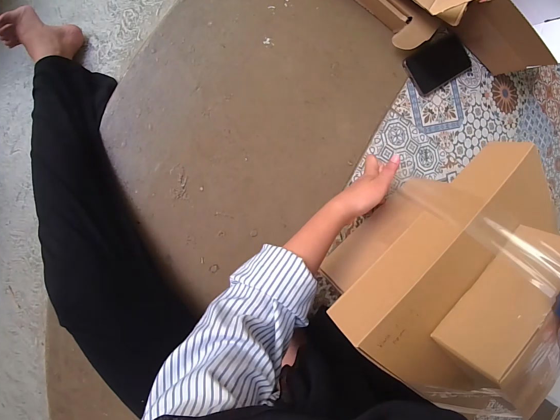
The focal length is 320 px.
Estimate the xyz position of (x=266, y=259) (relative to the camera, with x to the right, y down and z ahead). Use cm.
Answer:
(-1.6, 5.4, 35.2)

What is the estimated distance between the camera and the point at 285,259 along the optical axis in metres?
0.348

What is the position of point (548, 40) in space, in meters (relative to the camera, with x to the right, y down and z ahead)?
(0.483, -0.363, 0.380)

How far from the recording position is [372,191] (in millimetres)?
397

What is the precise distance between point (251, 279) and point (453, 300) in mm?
219

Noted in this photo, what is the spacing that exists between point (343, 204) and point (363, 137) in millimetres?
170

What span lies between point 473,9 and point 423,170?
1.098ft

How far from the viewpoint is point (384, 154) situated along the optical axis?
51.4 cm

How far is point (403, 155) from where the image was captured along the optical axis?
51.9 cm

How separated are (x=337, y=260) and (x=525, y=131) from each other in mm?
571

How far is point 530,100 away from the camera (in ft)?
1.850

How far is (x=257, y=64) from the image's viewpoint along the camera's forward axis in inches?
17.84

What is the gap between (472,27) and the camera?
1.471 ft

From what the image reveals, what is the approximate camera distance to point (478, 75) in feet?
1.728

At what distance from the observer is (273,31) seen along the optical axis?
44.6 centimetres

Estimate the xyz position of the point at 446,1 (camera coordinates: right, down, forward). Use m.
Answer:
(0.238, -0.358, 0.382)
